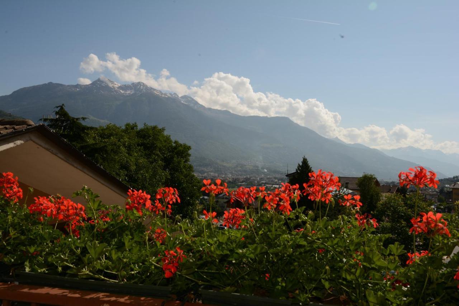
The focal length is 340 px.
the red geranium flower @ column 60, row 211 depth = 78.7 centimetres
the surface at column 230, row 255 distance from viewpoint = 69.9 centimetres
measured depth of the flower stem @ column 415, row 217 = 71.6 centimetres
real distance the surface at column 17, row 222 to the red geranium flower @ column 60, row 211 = 11.3 centimetres
